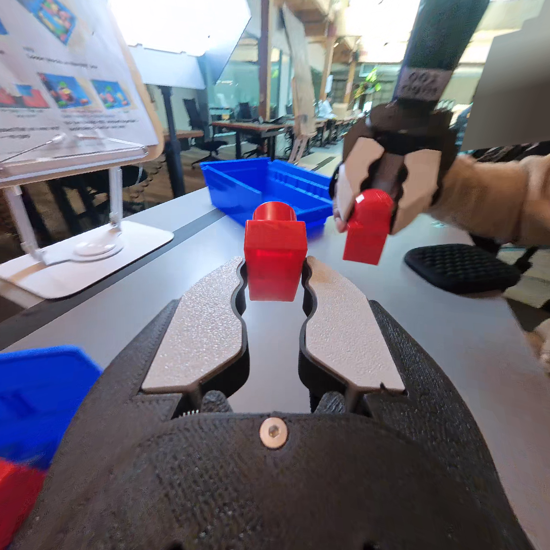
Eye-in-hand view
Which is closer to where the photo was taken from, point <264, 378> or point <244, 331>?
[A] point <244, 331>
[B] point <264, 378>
A

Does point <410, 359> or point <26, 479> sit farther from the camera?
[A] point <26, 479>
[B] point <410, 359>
A

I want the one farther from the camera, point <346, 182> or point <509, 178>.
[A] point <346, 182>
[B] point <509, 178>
B

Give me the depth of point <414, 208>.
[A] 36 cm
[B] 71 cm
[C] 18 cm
C

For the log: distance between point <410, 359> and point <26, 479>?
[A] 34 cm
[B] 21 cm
B

